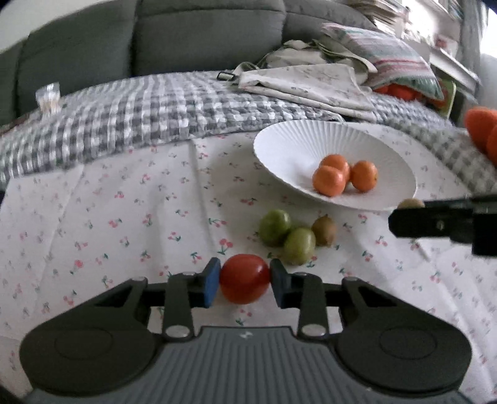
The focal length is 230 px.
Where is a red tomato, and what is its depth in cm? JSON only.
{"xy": [244, 278], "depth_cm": 13.7}
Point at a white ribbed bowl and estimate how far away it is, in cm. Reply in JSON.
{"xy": [290, 149], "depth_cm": 30.9}
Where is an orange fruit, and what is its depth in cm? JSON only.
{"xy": [328, 180], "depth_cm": 22.0}
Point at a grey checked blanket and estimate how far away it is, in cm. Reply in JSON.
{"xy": [106, 119], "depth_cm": 33.0}
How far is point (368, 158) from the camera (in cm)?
30.4
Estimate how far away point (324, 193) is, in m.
0.225
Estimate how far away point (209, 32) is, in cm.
65.8
